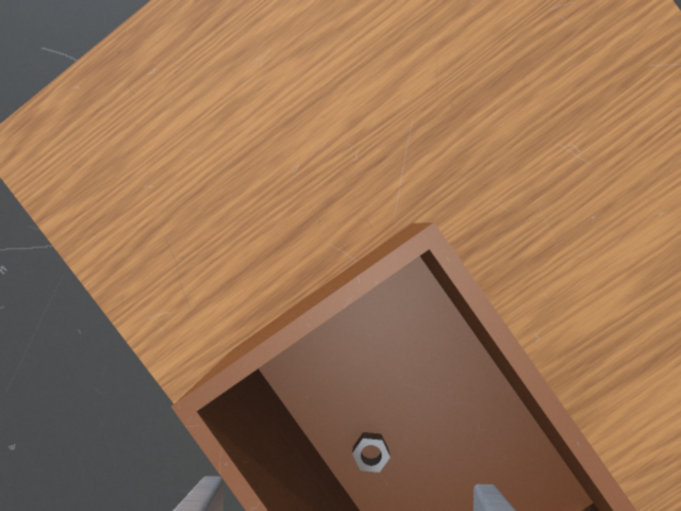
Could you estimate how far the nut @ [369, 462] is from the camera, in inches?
8.2 in
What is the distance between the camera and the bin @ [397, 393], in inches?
8.3 in
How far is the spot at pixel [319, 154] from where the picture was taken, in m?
0.210 m
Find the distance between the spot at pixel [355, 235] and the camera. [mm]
211 mm
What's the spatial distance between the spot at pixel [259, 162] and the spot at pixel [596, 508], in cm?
18.9 cm
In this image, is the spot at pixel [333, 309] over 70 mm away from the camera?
yes
